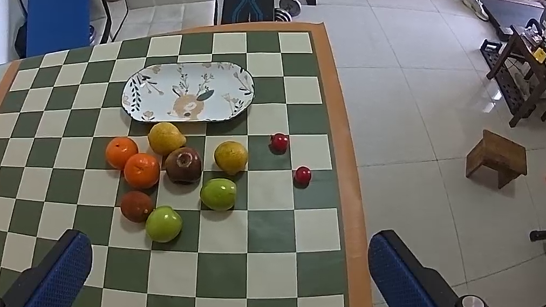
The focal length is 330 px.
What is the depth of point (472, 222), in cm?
117.7
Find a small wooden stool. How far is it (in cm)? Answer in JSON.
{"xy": [497, 151], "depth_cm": 112.4}
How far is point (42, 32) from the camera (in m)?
1.183
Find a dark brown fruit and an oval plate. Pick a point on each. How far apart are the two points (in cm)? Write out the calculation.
Dark brown fruit: pixel (182, 166), depth: about 55.7 cm
Oval plate: pixel (167, 90), depth: about 70.5 cm
Difference across the image: about 15.9 cm
Depth difference = 70.5 - 55.7 = 14.8 cm
Distance = sqrt(difference across the image^2 + depth difference^2) = sqrt(15.9^2 + 14.8^2) = 21.7 cm
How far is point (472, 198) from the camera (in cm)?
123.6
